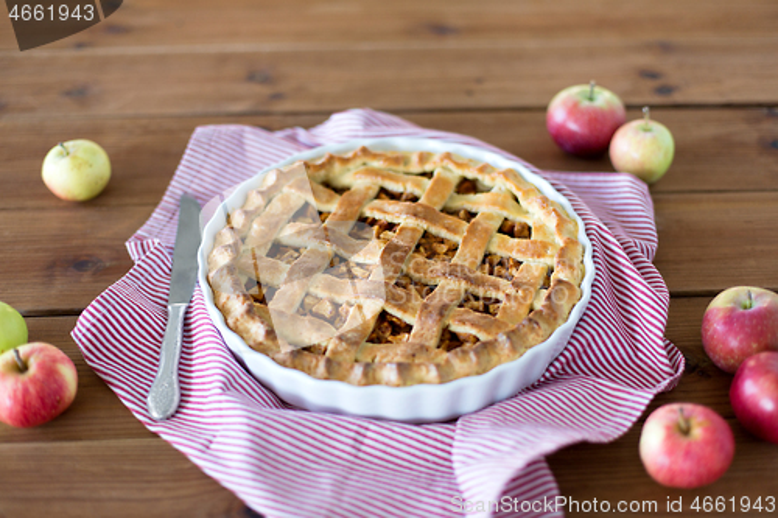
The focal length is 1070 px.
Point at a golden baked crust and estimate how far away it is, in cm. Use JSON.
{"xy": [396, 266], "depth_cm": 78.9}
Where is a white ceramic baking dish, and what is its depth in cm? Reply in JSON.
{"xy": [397, 395], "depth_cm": 70.6}
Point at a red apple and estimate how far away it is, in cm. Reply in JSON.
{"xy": [685, 445], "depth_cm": 67.1}
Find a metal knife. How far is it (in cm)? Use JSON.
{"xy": [176, 310], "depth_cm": 80.2}
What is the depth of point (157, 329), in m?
0.80
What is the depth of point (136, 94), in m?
1.08
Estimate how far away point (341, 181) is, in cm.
87.9
